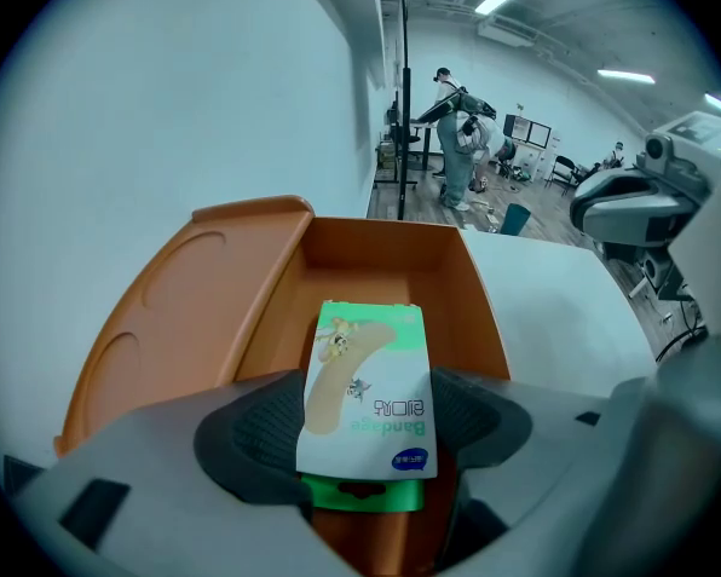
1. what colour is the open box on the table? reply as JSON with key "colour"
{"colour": "orange"}
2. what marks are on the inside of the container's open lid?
It has curved, rounded outlines moulded into its surface.
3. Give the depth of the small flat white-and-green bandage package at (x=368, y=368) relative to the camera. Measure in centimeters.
10
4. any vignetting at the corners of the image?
yes, dark corners
